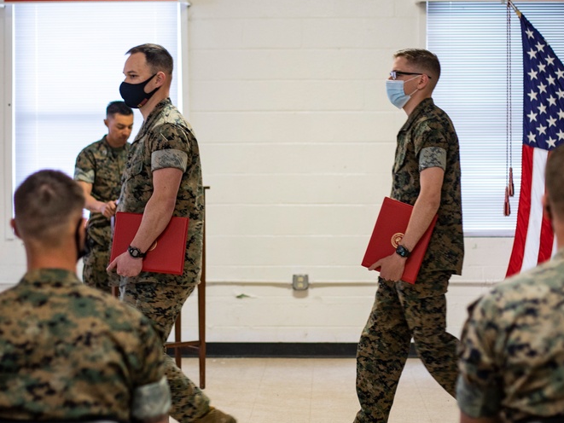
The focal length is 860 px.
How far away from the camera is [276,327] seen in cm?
579

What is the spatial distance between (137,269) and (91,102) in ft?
9.40

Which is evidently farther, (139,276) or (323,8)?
(323,8)

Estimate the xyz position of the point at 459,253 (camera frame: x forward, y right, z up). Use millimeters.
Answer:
(3405, 704, -167)

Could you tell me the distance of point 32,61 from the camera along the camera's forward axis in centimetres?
577

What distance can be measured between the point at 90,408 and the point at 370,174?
4166 mm

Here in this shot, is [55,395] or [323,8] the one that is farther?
[323,8]

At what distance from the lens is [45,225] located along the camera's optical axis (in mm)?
1895

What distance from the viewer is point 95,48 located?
5.75 meters

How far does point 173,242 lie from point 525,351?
179cm

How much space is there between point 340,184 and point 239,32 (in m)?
1.22

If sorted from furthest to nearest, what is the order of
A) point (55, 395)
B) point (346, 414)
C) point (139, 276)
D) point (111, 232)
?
point (111, 232)
point (346, 414)
point (139, 276)
point (55, 395)

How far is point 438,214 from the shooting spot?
11.2ft

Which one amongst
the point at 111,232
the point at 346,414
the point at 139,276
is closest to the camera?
the point at 139,276

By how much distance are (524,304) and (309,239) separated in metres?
4.07

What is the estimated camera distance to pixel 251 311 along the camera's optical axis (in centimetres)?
579

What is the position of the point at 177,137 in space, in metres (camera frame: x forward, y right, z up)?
(3.25, -0.40, 0.28)

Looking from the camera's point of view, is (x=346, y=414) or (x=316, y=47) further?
(x=316, y=47)

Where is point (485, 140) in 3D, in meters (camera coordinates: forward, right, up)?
(5.68, 1.35, 0.47)

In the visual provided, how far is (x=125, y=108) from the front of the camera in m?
5.15

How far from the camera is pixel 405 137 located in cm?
345

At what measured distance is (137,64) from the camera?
11.2 feet

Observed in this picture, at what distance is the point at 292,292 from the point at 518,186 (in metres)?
1.65
